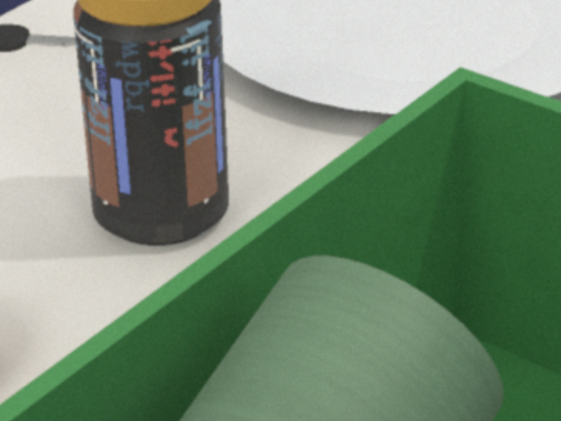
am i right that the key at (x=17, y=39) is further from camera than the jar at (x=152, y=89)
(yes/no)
yes
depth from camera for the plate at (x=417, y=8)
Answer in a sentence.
I'd estimate 89.8 cm.
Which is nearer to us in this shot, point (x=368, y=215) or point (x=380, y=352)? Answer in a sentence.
The nearer one is point (x=380, y=352).
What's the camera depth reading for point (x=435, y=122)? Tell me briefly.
Close to 59.1 cm.
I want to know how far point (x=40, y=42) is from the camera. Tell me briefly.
Roughly 87.6 cm from the viewpoint.
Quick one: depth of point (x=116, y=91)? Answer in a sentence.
I'd estimate 67.3 cm.
